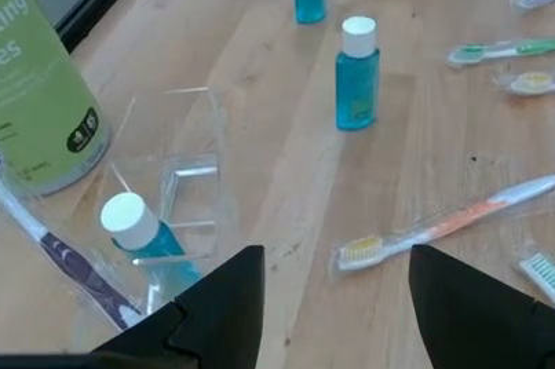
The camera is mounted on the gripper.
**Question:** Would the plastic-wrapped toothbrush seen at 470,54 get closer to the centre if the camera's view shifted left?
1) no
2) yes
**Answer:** 1)

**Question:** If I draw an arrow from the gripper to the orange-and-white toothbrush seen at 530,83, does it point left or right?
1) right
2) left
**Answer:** 1)

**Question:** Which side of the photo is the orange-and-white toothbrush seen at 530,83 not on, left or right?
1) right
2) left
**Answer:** 2)

